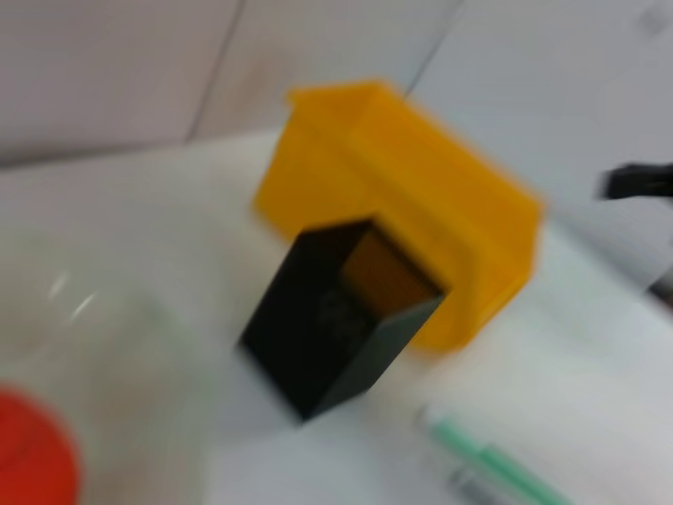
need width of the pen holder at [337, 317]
118 millimetres

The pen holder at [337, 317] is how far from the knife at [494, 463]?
169 millimetres

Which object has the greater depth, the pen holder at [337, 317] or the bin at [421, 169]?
The bin

